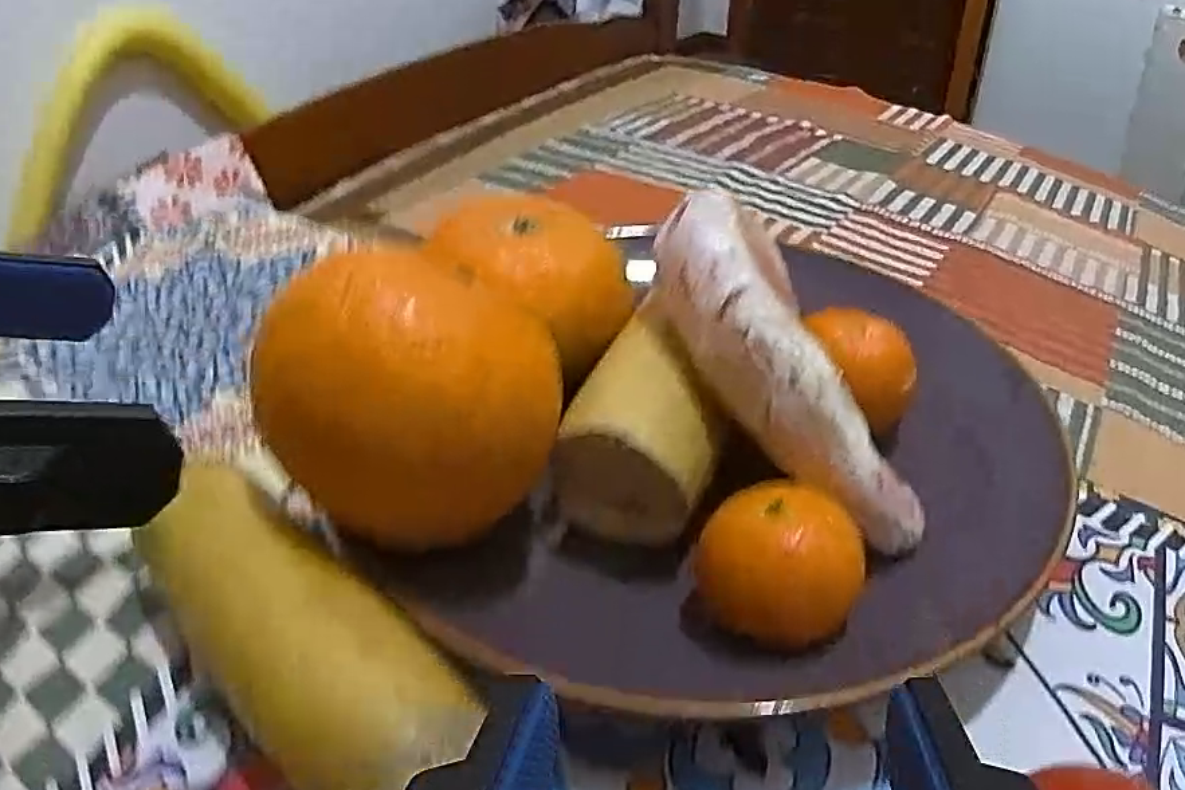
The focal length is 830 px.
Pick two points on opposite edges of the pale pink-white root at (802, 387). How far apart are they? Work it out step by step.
Physical size ≈ 9.3 cm
Endpoints: (665, 223), (924, 533)
Size in pixels = √((924 - 665)² + (533 - 223)²) = 404 px
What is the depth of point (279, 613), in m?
0.133
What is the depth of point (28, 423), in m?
0.084
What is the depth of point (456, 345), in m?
0.140
